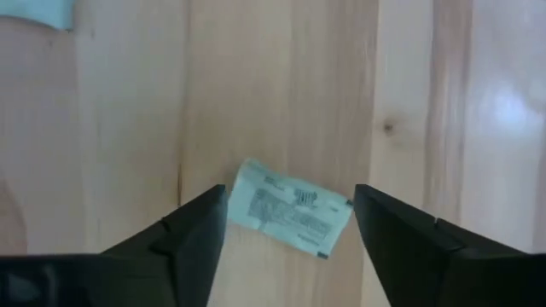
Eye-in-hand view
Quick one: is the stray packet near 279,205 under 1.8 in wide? yep
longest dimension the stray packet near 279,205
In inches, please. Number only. 2.2
